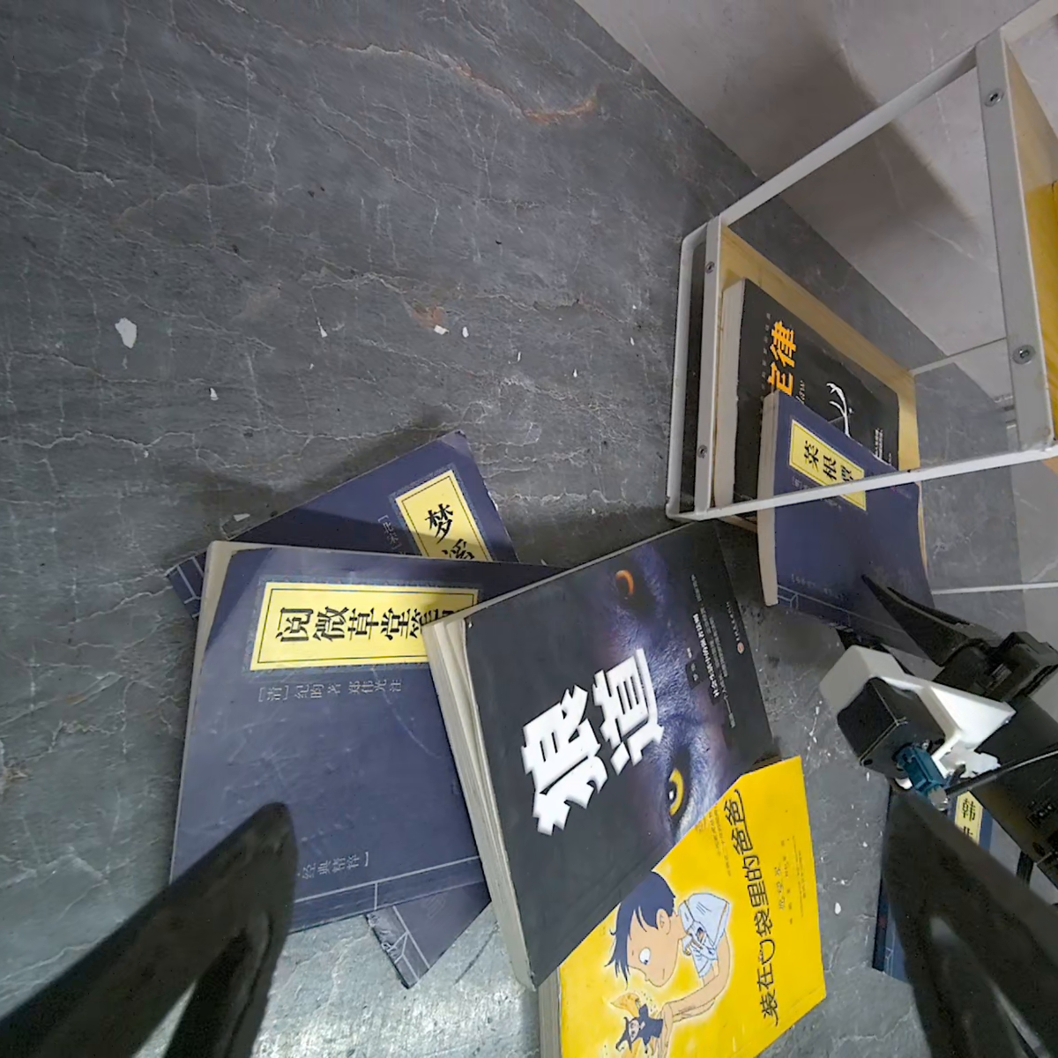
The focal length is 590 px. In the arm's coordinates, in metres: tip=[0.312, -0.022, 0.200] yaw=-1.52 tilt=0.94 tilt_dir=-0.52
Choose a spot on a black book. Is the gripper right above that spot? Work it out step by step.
Black book: at (597, 681)
Where the gripper would land: (321, 752)
Gap right in the image: about 0.119 m
Gap up in the image: about 0.025 m
Image right, in the arm's axes = (cos(yaw), sin(yaw)) = (cos(-1.52), sin(-1.52)) = (0.051, -0.999)
Image up, in the arm's axes = (-sin(yaw), cos(yaw)) = (0.999, 0.051)
Move = gap right * image right + gap up * image up = 0.119 * (0.051, -0.999) + 0.025 * (0.999, 0.051) = (0.031, -0.118) m
Target = tip + move = (0.312, -0.022) + (0.031, -0.118) = (0.343, -0.140) m
Distance to move = sqrt(0.031^2 + (-0.118)^2) = 0.122 m
Lined up (within 0.02 m)? 0.122 >= 0.02, so no
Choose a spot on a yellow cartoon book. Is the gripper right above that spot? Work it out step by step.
Yellow cartoon book: at (696, 972)
Where the gripper would land: (321, 752)
Gap right in the image: about 0.208 m
Gap up in the image: about -0.118 m
Image right, in the arm's axes = (cos(yaw), sin(yaw)) = (cos(-1.52), sin(-1.52)) = (0.051, -0.999)
Image up, in the arm's axes = (-sin(yaw), cos(yaw)) = (0.999, 0.051)
Move = gap right * image right + gap up * image up = 0.208 * (0.051, -0.999) + (-0.118) * (0.999, 0.051) = (-0.107, -0.214) m
Target = tip + move = (0.312, -0.022) + (-0.107, -0.214) = (0.205, -0.236) m
Distance to move = sqrt((-0.107)^2 + (-0.214)^2) = 0.239 m
Lined up (within 0.02 m)? 0.239 >= 0.02, so no
